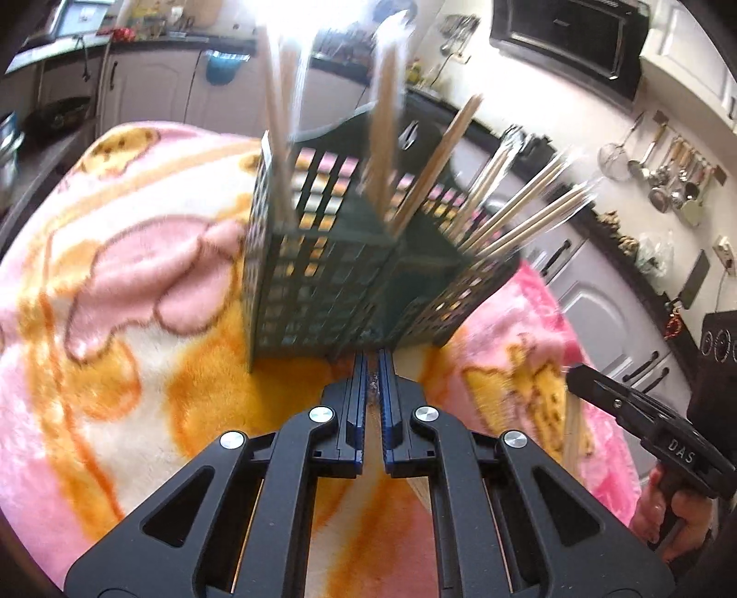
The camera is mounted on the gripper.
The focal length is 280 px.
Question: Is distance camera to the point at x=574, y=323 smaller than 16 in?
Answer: No.

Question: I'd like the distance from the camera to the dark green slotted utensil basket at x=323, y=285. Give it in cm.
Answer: 13.6 cm.

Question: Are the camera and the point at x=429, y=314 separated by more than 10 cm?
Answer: Yes.

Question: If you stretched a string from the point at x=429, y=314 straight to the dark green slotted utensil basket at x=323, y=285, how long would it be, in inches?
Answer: 3.8 in.

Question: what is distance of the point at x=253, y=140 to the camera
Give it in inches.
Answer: 16.3 in.

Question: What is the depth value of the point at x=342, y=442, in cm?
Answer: 7.0 cm.

